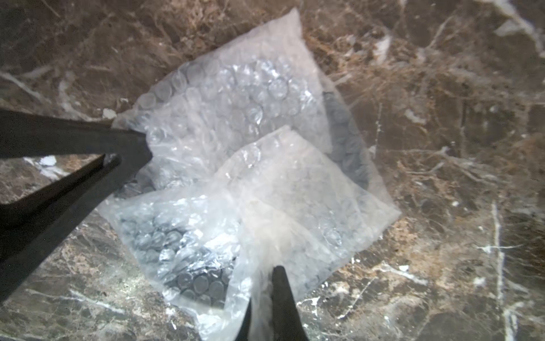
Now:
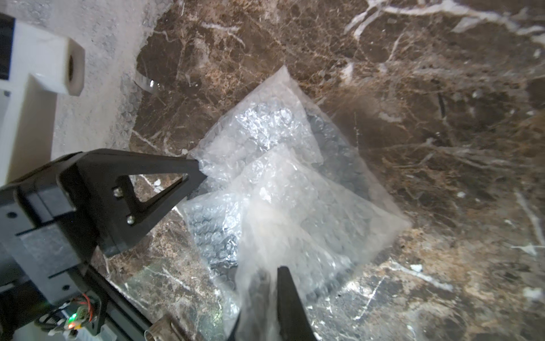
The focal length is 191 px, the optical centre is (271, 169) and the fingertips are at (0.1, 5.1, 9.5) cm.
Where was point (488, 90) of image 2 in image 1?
[503, 107]
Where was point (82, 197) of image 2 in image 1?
out of view
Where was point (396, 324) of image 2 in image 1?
[375, 316]
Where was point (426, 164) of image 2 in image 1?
[435, 172]
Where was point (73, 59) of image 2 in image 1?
out of view
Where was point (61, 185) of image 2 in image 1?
out of view
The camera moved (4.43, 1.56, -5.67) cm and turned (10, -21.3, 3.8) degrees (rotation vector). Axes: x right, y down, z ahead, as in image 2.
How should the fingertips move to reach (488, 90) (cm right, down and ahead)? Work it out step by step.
Match in image 1: (503, 107)
Lens distortion: small
With the camera's turn undone = (503, 107) rotated by (-10, 21.3, -3.8) degrees = (792, 71)
Parallax in x = 792 − 488 = 304 px
Pixels from centre = 792 − 271 = 521 px
Depth = (focal length × move right − pixels from centre × move ahead) ÷ parallax = (191 × 4.43 − 521 × (-5.67)) ÷ 304 = (846.13 − (-2954.07)) ÷ 304 = 3800.2 ÷ 304 = 12.5 cm
Right of the camera ≈ 14.2 cm
Down from the camera ≈ -4.8 cm
Offset = (right, down, depth) − fingertips = (14.2, -4.8, 12.5) − (0.1, 5.1, 9.5) = (14.1, -9.9, 3.0) cm
Between the fingers? no
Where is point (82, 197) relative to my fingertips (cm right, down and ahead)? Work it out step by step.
Match in image 1: out of view, so can't triangulate
Depth ≈ 11.4 cm
Right of the camera = (x − centre x) × depth ÷ focal length = (82 − 271) × 11.4 ÷ 191 = -11.3 cm
Down from the camera = (y − centre y) × depth ÷ focal length = (197 − 169) × 11.4 ÷ 191 = 1.7 cm
Offset = (right, down, depth) − fingertips = (-11.3, 1.7, 11.4) − (0.1, 5.1, 9.5) = (-11.4, -3.4, 1.9) cm
Between the fingers? no
